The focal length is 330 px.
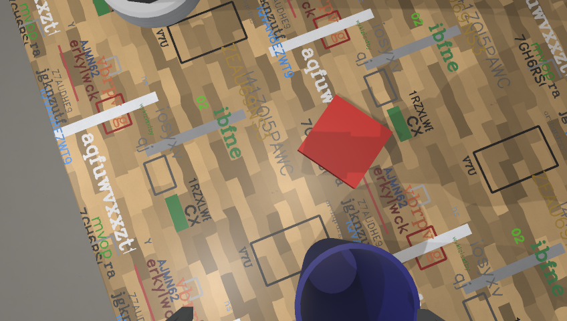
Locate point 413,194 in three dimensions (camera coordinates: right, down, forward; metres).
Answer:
(0.107, 0.028, 0.275)

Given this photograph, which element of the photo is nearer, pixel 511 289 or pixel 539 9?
pixel 511 289

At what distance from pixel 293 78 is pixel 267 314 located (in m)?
0.195

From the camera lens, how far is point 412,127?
0.920ft

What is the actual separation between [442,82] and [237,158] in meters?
0.186

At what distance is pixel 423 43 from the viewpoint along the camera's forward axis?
0.288 m

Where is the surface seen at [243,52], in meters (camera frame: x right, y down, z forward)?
(-0.034, -0.093, 0.287)

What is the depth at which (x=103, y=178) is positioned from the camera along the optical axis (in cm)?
27.6

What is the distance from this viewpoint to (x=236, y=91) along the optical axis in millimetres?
284

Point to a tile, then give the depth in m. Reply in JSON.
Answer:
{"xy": [345, 142], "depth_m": 0.271}

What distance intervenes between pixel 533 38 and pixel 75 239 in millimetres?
1351

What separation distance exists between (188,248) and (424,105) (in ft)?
0.754

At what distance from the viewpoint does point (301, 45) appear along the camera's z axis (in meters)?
0.288

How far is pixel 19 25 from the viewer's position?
0.952 feet

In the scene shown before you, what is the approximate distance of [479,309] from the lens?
26.5 cm

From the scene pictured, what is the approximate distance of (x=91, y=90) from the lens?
28.4cm

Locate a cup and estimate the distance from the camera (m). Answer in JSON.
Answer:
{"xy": [354, 284], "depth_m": 0.259}
